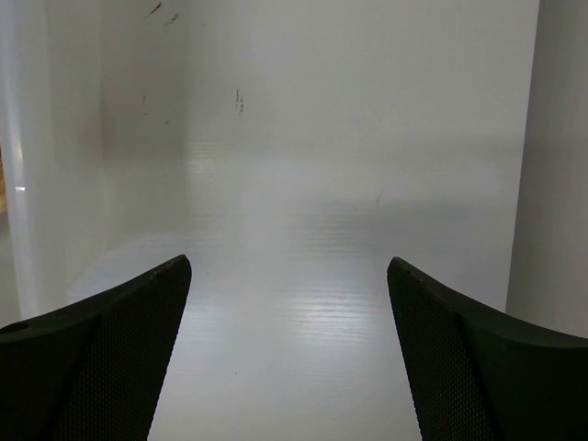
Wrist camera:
distance camera the spot at (302,179)
Measure in meters. Along the camera's viewing axis, the spot at (302,179) is 0.286 m out.
distance camera the spot at (69,249)
Measure in meters. Along the camera's viewing axis, the spot at (69,249) is 0.282 m out.
distance camera the spot at (523,115)
Measure in meters. Along the camera's viewing axis, the spot at (523,115) is 0.288 m out.
distance camera the spot at (238,175)
Measure in meters. Along the camera's viewing axis, the spot at (238,175) is 0.282 m out.
distance camera the spot at (307,193)
Measure in meters. Along the camera's viewing axis, the spot at (307,193) is 0.288 m out.
distance camera the spot at (240,60)
Measure in meters. Along the camera's viewing axis, the spot at (240,60) is 0.269 m out.
